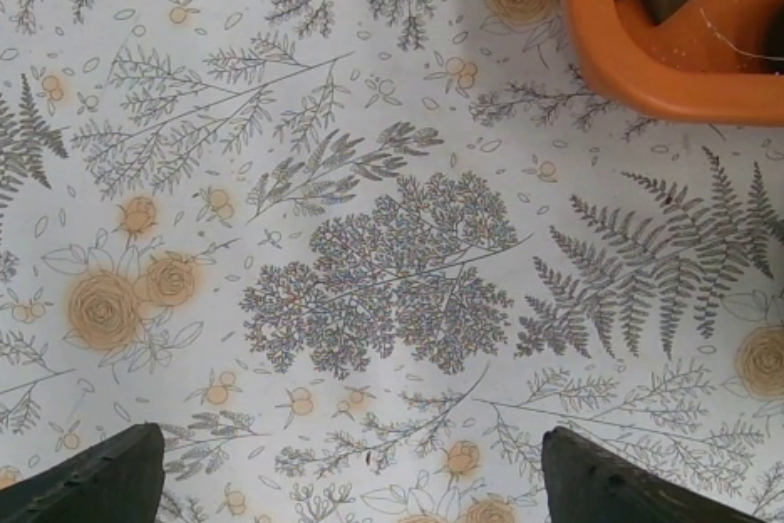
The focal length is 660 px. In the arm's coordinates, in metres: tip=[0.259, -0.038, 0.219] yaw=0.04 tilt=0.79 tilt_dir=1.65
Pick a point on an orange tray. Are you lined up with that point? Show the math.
Orange tray: at (684, 51)
Spot straight below the gripper: (369, 356)
Gap right in the image ~ 0.156 m
Gap up in the image ~ 0.157 m
Image right, in the arm's axes = (cos(yaw), sin(yaw)) = (cos(0.04), sin(0.04)) = (0.999, 0.040)
Image up, in the arm's axes = (-sin(yaw), cos(yaw)) = (-0.040, 0.999)
Move = gap right * image right + gap up * image up = 0.156 * (0.999, 0.040) + 0.157 * (-0.040, 0.999) = (0.150, 0.163) m
New position = tip + move = (0.259, -0.038) + (0.150, 0.163) = (0.409, 0.125) m
Length of the move = sqrt(0.150**2 + 0.163**2) = 0.222 m
Lined up (within 0.02 m)? 0.222 >= 0.02, so no
